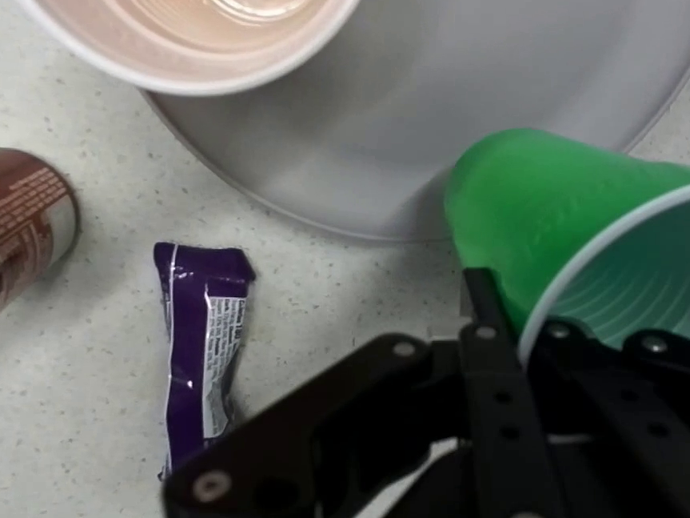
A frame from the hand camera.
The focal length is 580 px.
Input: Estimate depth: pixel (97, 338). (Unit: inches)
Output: 12.0 in
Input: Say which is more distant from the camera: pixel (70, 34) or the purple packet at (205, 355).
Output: the purple packet at (205, 355)
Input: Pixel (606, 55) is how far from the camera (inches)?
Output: 10.0 in
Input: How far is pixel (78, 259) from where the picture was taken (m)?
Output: 0.289 m
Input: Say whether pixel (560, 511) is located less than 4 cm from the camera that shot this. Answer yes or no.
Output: no
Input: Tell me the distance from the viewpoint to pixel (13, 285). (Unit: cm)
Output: 22.2 cm
